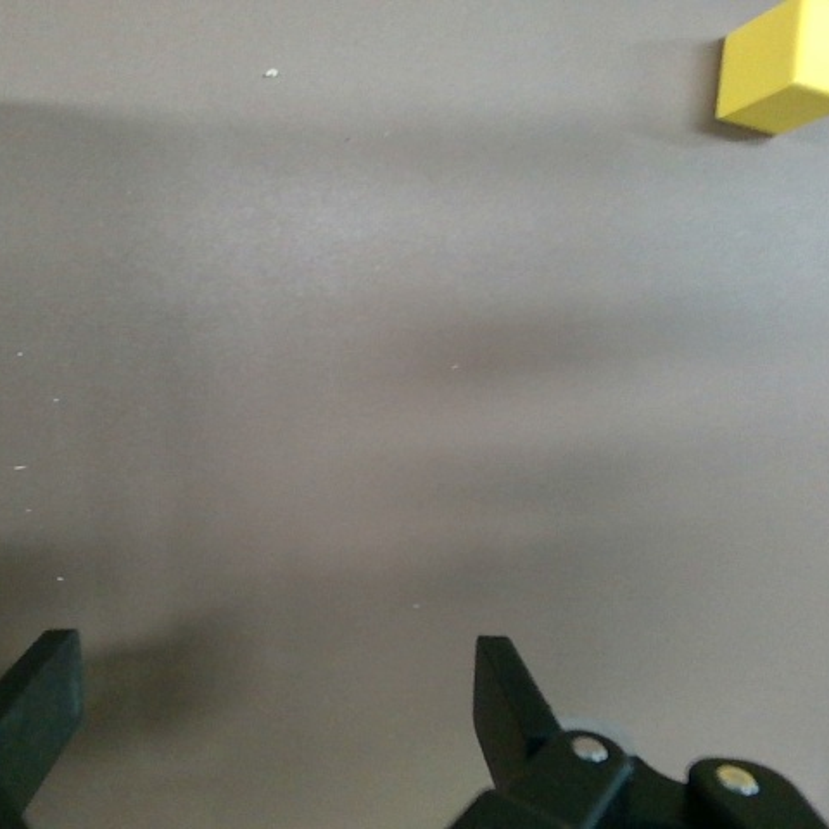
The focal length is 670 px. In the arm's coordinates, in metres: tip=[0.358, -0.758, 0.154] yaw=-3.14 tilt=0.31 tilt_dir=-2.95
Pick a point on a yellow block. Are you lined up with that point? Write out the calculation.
Yellow block: at (797, 61)
Going straight down, the gripper lands at: (199, 544)
Gap right in the picture ≈ 0.311 m
Gap up in the picture ≈ 0.242 m
Picture right, in the arm's axes = (cos(yaw), sin(yaw)) = (cos(-3.14), sin(-3.14)) = (-1.000, -0.002)
Picture up, in the arm's axes = (-sin(yaw), cos(yaw)) = (0.002, -1.000)
Move = gap right × picture right + gap up × picture up = 0.311 × (-1.000, -0.002) + 0.242 × (0.002, -1.000) = (-0.311, -0.243) m
Target = tip + move = (0.358, -0.758) + (-0.311, -0.243) = (0.047, -1.001) m
Length of the move = √((-0.311)² + (-0.243)²) = 0.395 m
Lined up (within 0.02 m)? 0.395 ≥ 0.02, so no
